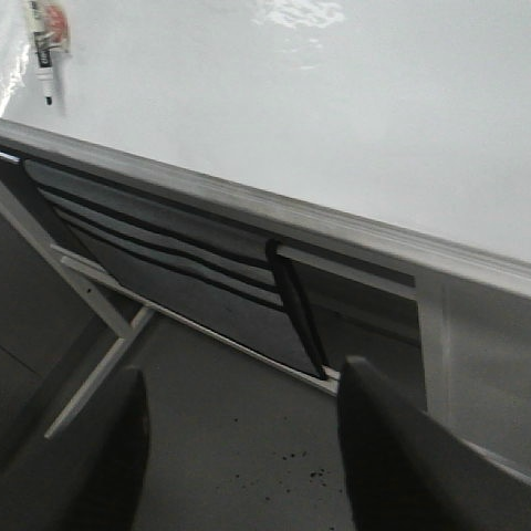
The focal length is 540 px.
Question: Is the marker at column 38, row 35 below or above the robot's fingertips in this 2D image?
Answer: In the 2D image, the marker at column 38, row 35 is above the robot's fingertips.

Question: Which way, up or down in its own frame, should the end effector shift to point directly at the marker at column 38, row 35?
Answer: In the gripper's frame, pointing straight at the marker at column 38, row 35 requires the gripper to move up.

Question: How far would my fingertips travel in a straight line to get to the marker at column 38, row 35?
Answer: The straight-line distance between the gripper tips and the marker at column 38, row 35 is 41.3 cm.

